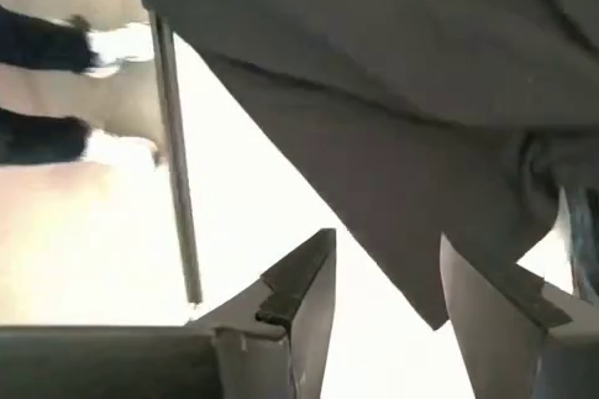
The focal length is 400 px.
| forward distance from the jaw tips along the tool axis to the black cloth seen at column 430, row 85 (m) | 0.212 |
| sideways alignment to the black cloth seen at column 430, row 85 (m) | right by 0.051 |
